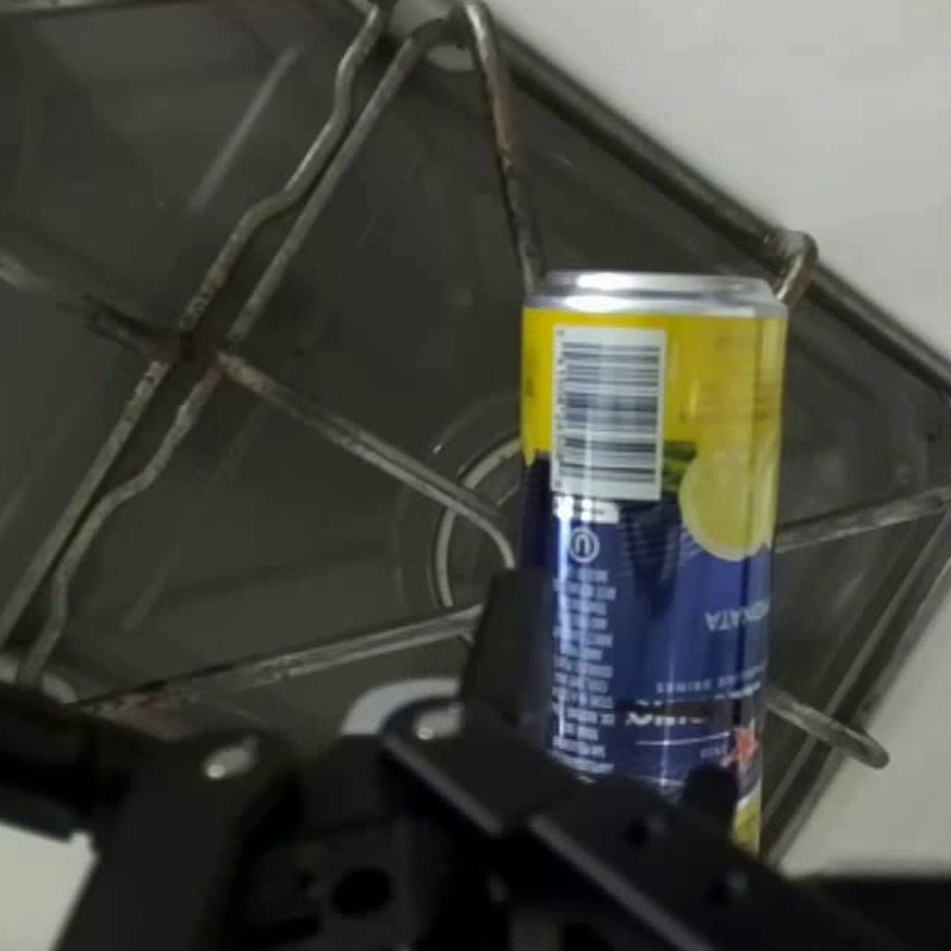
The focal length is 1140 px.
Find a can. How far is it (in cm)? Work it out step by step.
Pixel: (649, 346)
Edges: (520, 550), (770, 563)
Span in pixels = √((770 - 520)² + (563 - 550)²) = 250 px
Physical span ≈ 5.3 cm
Distance from the camera = focal length × physical span / span in pixels = 1140 × 5.3 / 250 = 24.2 cm
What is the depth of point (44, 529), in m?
0.30
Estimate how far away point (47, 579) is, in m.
0.28
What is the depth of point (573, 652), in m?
0.24
